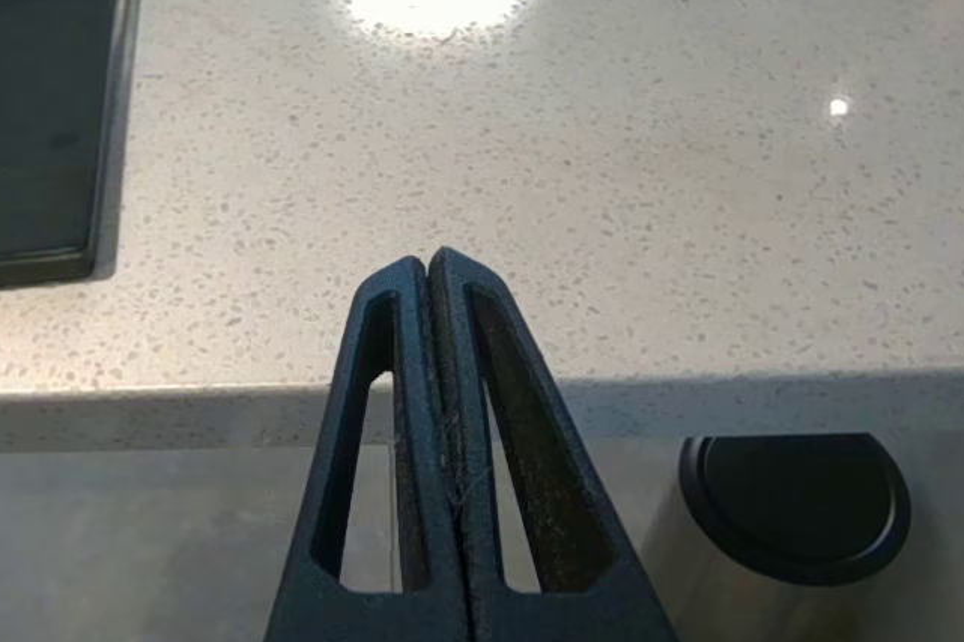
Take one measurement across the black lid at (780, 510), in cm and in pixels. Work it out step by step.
True size ≈ 18.1 cm
Endpoints: (689, 510), (909, 510)
Apparent size = 909 - 689 = 220 px
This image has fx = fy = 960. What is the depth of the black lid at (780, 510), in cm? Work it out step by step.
Distance from the camera = focal length × true size / apparent size = 960 × 18.1 / 220 = 79.0 cm
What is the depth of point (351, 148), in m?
0.391
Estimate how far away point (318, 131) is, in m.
0.399
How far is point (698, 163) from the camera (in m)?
0.375
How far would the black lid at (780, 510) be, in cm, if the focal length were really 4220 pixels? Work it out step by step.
Distance from the camera = focal length × true size / apparent size = 4220 × 18.1 / 220 = 347.2 cm
